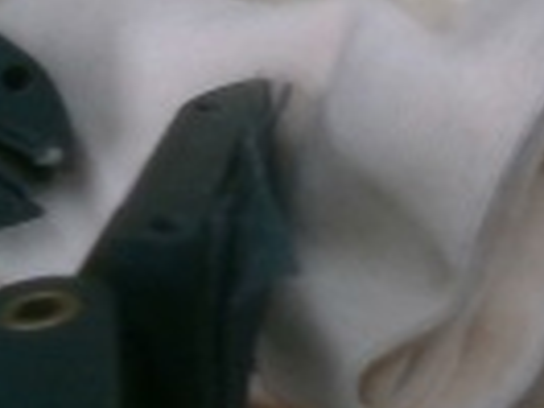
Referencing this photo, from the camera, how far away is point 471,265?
7.6 cm

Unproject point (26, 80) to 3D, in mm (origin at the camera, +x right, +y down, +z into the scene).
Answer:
(-27, -14, 103)

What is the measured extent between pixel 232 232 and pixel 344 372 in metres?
0.018

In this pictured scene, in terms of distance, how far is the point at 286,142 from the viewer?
0.088 m

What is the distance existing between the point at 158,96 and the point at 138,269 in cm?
3.7

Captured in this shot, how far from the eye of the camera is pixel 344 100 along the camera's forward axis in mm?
82

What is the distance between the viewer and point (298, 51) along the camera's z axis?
0.090 metres

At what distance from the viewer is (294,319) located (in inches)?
3.23

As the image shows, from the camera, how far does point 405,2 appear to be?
0.124 metres

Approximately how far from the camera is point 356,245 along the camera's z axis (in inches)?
3.17

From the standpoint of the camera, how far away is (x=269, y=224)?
0.079 m

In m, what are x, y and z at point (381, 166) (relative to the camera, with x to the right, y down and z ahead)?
(0.010, -0.003, 0.078)

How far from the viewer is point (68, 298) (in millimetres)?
65

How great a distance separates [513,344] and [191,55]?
44mm

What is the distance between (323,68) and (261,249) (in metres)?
0.021

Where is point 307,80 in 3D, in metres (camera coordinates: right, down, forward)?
(0.004, -0.012, 0.089)
